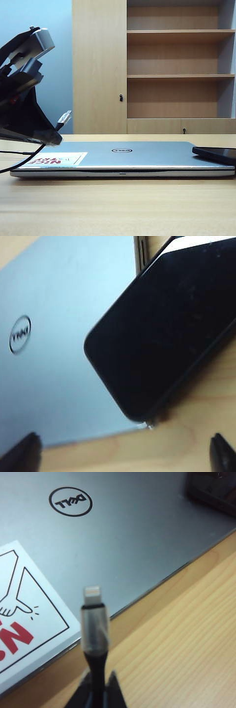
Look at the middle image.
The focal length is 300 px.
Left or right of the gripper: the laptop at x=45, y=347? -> Left
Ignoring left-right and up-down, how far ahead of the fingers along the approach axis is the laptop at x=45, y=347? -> About 16.4 centimeters
